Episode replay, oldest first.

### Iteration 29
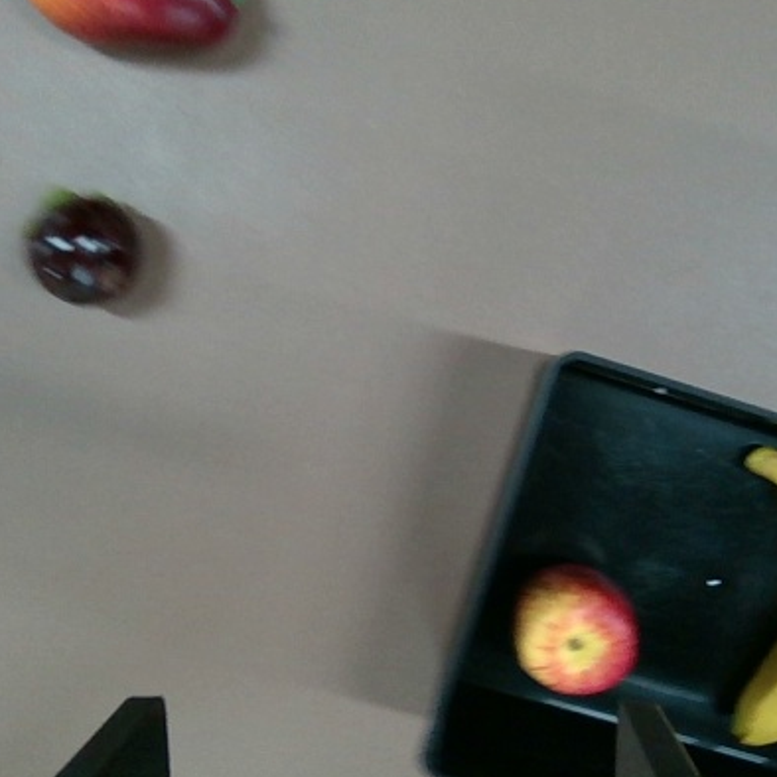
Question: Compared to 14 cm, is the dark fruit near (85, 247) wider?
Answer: no


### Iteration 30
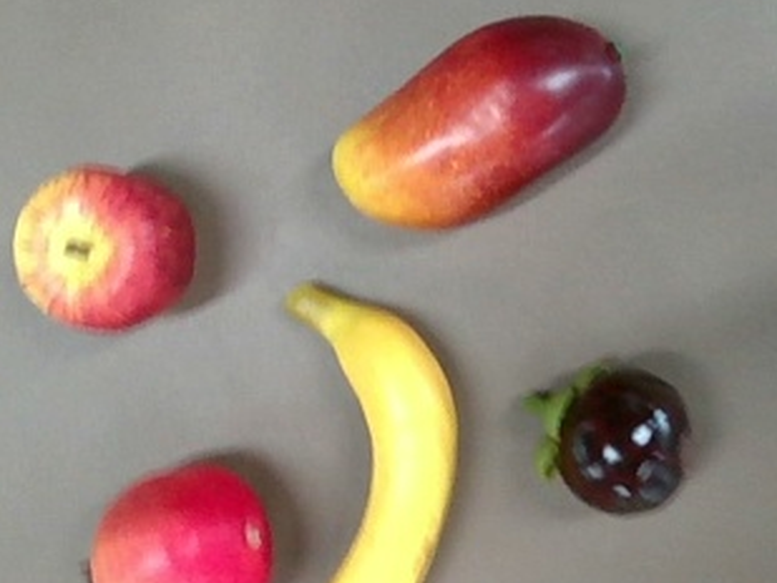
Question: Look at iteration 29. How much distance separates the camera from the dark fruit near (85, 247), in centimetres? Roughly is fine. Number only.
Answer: 41

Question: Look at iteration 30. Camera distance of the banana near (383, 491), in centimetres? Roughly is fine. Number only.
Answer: 42

